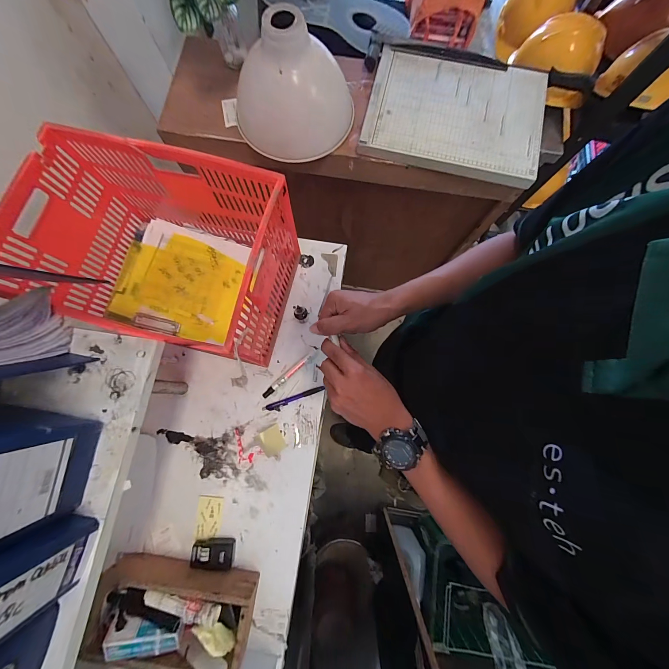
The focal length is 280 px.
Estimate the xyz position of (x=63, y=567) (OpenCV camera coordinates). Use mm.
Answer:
(-280, 241, 292)

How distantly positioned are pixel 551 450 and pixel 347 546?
4.012 ft

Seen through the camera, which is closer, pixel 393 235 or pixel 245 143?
pixel 245 143

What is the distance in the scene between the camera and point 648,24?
78.1 cm

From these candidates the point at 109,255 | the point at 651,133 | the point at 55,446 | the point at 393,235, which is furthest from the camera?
the point at 393,235

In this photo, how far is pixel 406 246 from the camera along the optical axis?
3.349 ft

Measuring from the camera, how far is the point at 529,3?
0.836 meters

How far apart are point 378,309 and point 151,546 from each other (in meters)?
0.604

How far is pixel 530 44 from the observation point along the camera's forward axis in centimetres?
79.5

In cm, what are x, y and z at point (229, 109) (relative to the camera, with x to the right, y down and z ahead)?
(-25.8, -55.4, 69.2)

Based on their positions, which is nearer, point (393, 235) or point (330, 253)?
point (330, 253)

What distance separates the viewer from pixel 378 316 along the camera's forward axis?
0.401 meters

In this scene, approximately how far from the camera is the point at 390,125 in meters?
0.640

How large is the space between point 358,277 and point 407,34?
790mm

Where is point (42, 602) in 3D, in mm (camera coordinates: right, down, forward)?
(-290, 266, 280)

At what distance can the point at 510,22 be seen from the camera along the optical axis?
0.852 meters

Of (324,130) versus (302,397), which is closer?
(302,397)

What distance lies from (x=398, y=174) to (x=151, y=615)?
3.220 ft

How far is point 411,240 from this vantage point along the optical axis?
98.9 cm

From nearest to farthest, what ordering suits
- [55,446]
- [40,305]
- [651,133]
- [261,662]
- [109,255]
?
1. [651,133]
2. [55,446]
3. [40,305]
4. [261,662]
5. [109,255]

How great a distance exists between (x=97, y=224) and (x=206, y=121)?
36.5 cm

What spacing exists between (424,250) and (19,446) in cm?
105.7

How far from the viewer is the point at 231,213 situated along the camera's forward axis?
0.542 metres
